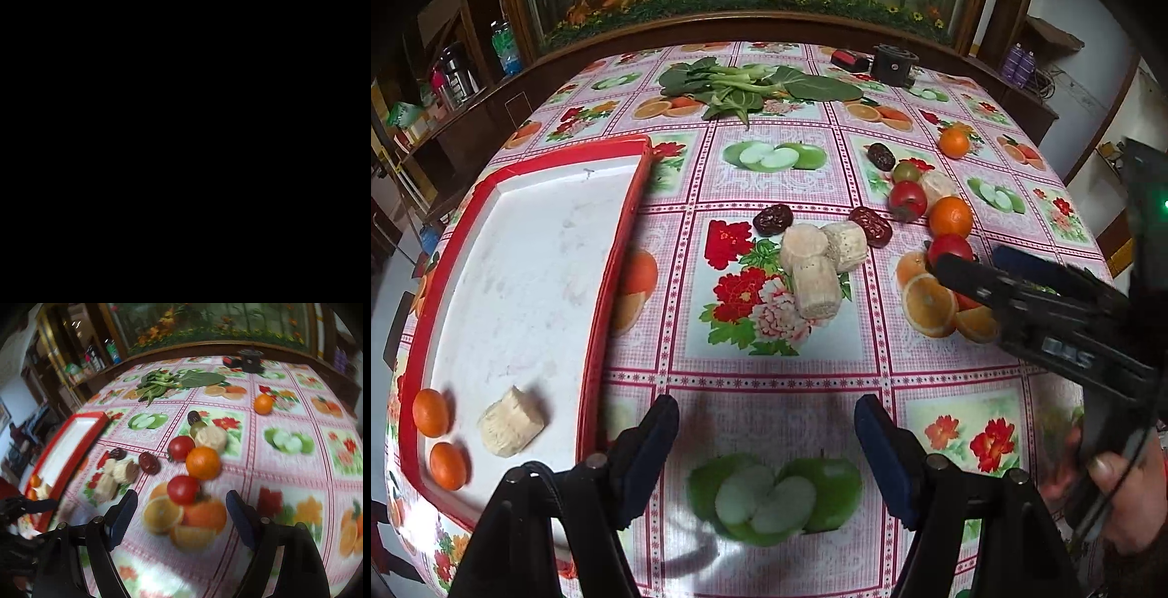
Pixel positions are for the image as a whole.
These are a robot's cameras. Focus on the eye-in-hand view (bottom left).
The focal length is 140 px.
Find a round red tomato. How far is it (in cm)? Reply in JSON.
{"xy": [184, 489], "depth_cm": 12.3}
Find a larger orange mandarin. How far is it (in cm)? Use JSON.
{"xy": [202, 463], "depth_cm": 13.0}
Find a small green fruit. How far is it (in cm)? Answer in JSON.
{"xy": [196, 429], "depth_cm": 17.6}
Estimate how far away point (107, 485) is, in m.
0.15
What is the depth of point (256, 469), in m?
0.14
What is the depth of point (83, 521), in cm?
14.8
